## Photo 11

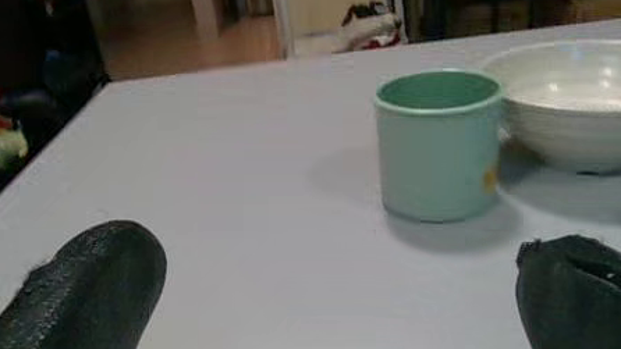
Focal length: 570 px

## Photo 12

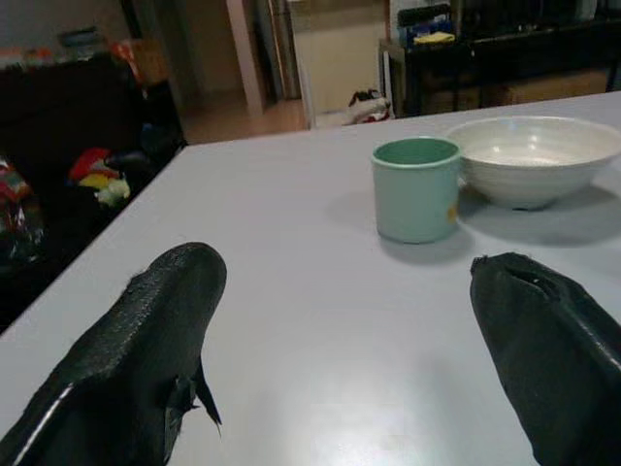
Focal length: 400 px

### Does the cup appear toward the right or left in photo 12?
right

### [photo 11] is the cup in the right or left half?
right

